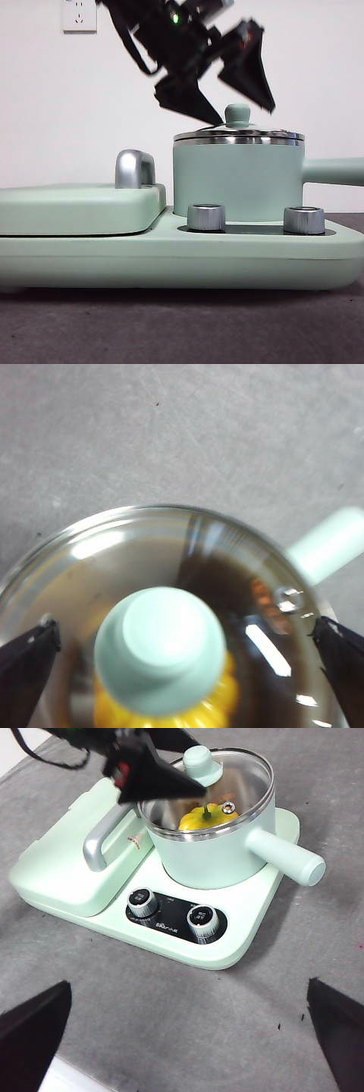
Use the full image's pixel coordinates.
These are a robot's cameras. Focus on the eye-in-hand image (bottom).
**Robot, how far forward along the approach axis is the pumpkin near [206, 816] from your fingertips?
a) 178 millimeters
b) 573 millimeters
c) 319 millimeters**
c

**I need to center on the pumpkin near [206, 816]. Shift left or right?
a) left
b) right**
b

